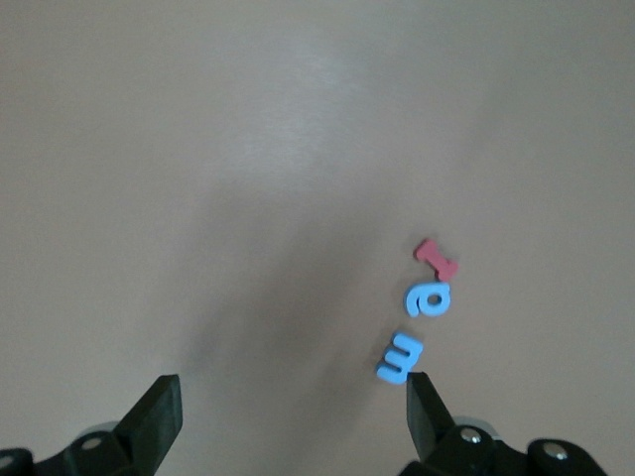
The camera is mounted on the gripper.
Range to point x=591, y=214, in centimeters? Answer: 29.0 cm
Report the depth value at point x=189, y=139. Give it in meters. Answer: 0.265 m
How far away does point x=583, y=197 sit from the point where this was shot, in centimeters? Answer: 28.8 cm
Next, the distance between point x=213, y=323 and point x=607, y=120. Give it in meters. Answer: 0.328 m
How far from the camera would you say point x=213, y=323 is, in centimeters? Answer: 28.2 cm
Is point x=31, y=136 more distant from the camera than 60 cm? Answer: no
